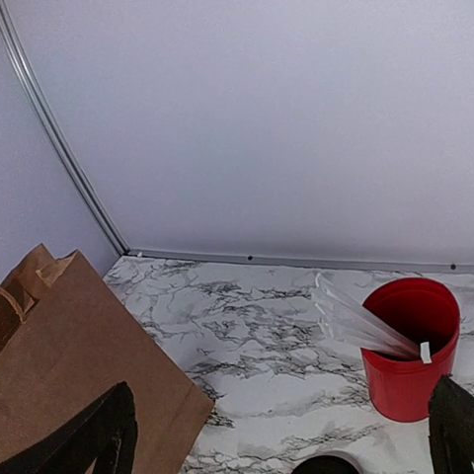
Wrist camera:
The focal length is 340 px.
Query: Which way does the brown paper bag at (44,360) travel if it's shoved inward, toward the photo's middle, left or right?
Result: right
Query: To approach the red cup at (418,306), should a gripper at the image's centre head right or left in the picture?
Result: right
